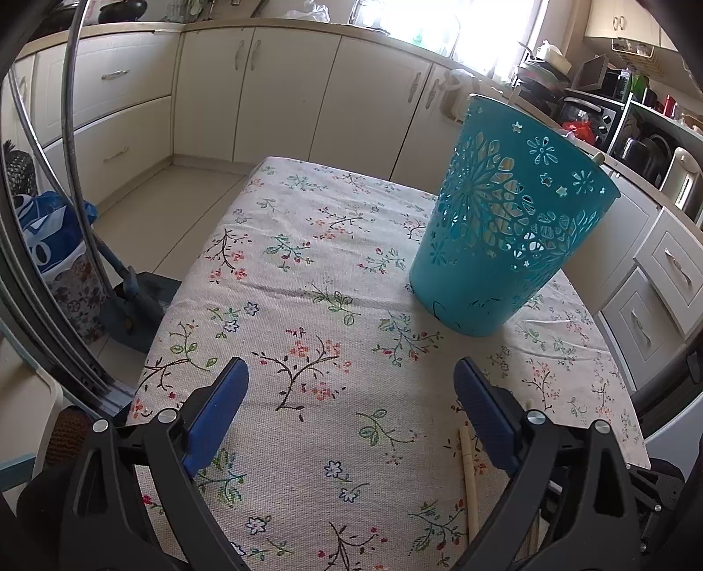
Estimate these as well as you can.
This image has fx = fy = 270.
which one is more distant pixel <495, 201> or pixel <396, 301> Pixel <396, 301>
Roughly how far is pixel <495, 201> from pixel <396, 301> in the actual scene? Answer in cm. 10.5 cm
Depth reading at pixel <455, 177>? Answer in cm. 16.1 cm
